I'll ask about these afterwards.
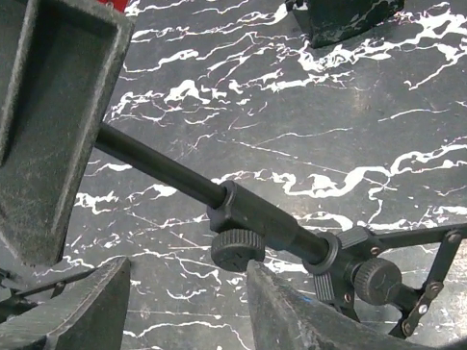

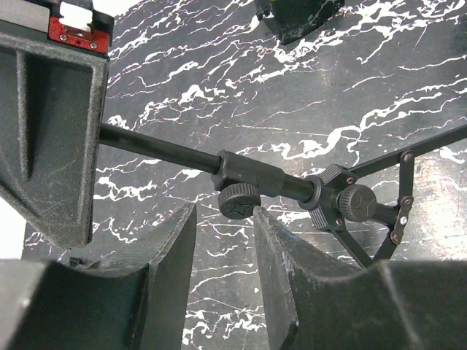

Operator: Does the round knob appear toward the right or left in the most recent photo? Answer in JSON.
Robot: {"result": "right"}
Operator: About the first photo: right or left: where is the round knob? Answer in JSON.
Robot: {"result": "right"}
